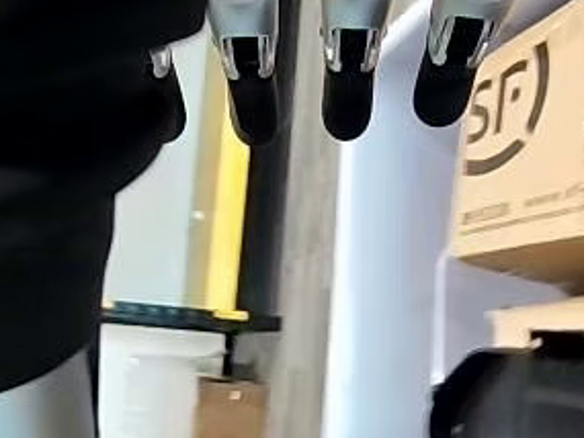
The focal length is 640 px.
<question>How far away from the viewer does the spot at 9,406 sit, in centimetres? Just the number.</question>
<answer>6.4</answer>
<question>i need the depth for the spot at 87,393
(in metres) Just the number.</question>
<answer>0.072</answer>
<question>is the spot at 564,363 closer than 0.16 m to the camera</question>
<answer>nope</answer>
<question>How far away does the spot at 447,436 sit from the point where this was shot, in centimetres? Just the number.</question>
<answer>41.0</answer>
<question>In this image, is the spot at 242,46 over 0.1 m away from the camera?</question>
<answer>yep</answer>
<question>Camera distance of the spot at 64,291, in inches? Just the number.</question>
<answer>2.5</answer>
